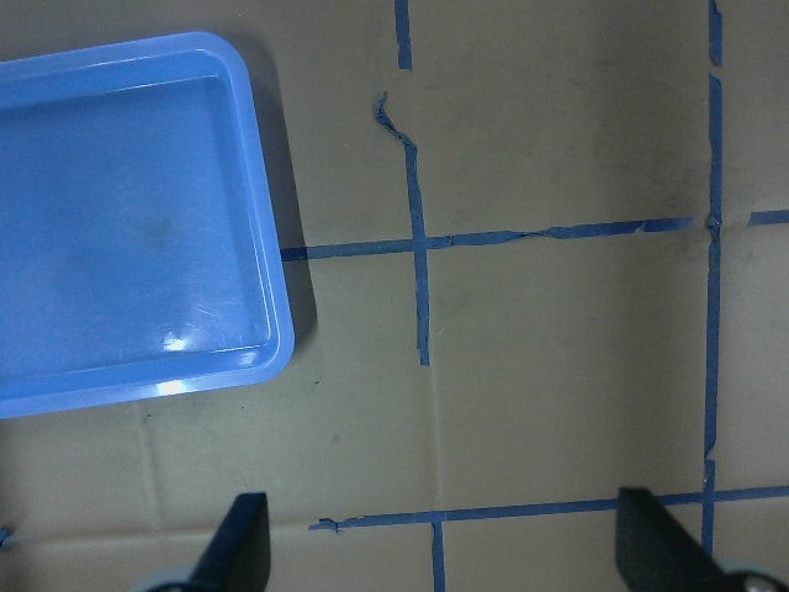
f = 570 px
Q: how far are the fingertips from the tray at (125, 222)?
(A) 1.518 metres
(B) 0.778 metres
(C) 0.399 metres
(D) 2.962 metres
(C)

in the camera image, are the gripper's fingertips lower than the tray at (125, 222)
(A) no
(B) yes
(B)

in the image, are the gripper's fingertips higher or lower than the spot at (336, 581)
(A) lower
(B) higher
(B)

